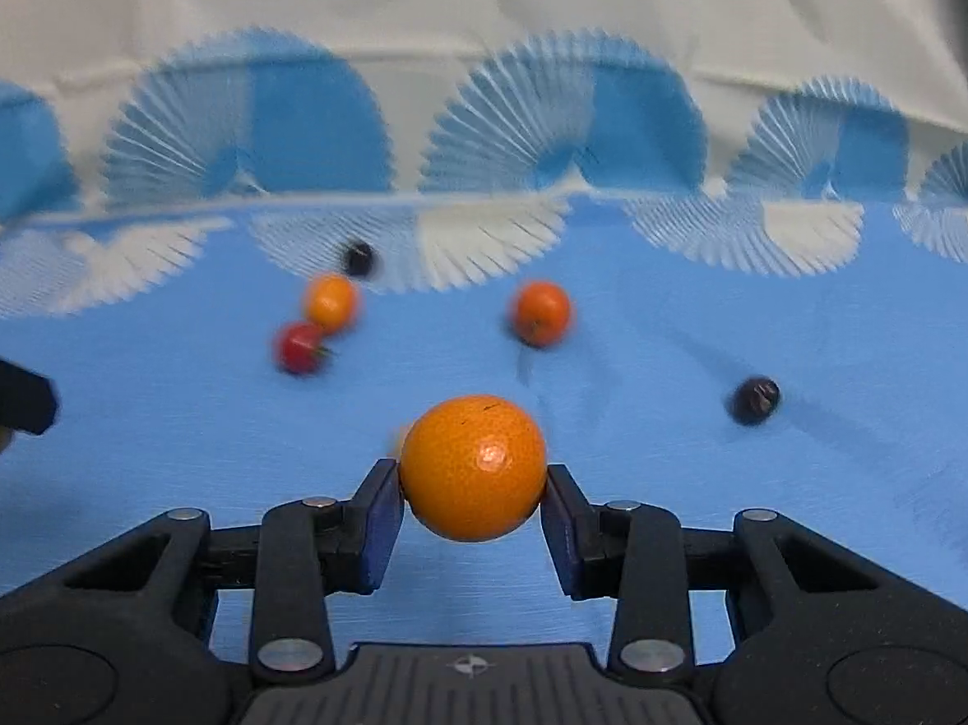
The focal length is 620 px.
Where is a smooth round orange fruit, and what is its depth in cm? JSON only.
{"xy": [474, 466], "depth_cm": 12.7}
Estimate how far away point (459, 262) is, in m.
0.46
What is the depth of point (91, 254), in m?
0.47
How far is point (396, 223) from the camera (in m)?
0.50
